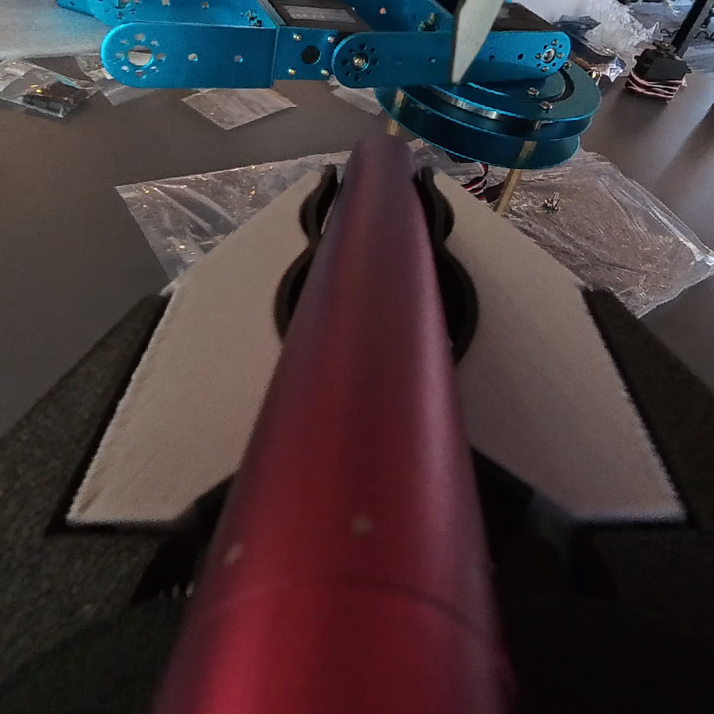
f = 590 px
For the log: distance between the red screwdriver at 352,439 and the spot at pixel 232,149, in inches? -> Approximately 11.5 inches
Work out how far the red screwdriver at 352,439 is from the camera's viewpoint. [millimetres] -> Approximately 61 millimetres
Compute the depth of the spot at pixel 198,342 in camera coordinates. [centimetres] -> Approximately 8.7 centimetres
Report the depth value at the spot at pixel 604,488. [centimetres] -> Approximately 6.9 centimetres
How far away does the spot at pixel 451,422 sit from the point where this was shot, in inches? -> Approximately 2.6 inches
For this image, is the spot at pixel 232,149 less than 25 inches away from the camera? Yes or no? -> Yes
